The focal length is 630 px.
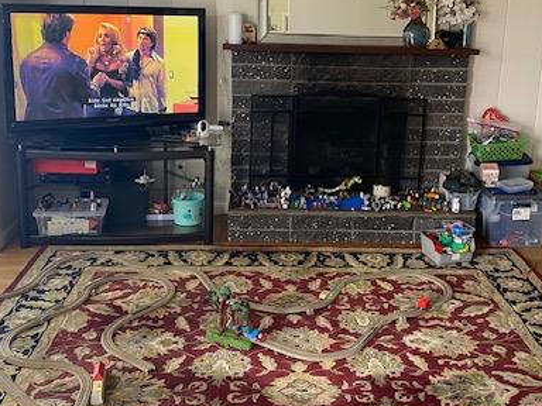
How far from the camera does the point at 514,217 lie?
3.93 metres

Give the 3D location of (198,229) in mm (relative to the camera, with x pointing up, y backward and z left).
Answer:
(-160, -4028, 456)

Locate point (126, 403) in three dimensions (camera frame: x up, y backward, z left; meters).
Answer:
(-0.73, -2.41, 0.53)

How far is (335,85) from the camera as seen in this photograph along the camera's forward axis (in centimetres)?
415

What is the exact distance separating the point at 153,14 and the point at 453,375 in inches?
105

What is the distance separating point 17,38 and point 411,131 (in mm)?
2534

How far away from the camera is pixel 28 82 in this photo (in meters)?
3.70

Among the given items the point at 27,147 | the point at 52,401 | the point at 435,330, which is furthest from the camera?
the point at 27,147

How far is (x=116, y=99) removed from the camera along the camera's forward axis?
12.8 ft

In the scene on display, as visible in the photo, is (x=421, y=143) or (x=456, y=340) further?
(x=421, y=143)

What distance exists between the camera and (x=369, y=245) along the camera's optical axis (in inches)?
156

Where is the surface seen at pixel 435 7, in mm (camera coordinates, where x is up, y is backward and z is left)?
(1297, -4028, -1092)

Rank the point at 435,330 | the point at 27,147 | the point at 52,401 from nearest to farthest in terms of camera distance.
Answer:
the point at 52,401 → the point at 435,330 → the point at 27,147

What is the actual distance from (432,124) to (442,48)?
536 millimetres

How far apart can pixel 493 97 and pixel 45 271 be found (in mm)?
3074

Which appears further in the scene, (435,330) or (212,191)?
(212,191)

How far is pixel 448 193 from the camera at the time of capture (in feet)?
13.3

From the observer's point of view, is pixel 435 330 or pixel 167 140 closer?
pixel 435 330

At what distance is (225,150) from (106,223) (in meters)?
0.92

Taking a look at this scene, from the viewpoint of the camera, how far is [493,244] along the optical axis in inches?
157

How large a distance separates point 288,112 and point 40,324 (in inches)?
80.7

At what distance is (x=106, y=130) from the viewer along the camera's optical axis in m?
3.96

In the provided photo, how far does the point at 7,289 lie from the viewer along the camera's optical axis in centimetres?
330
